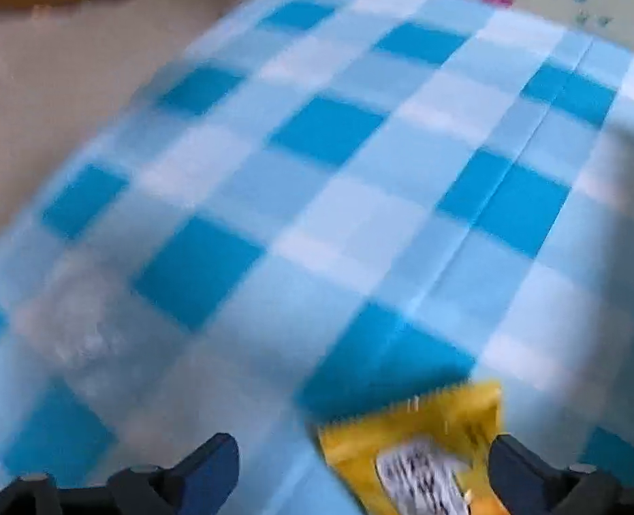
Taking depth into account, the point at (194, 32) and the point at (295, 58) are 73.0 cm apart.
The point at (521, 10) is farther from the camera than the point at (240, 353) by 13.1 cm.
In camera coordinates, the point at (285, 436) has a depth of 18.9 cm.
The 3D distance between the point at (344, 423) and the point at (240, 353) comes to 5.6 cm.
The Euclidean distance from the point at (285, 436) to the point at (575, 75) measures 28.9 cm.
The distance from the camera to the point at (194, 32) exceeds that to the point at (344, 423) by 76.3 cm.
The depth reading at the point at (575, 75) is 29.5 cm.
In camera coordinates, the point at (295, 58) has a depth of 34.0 cm.
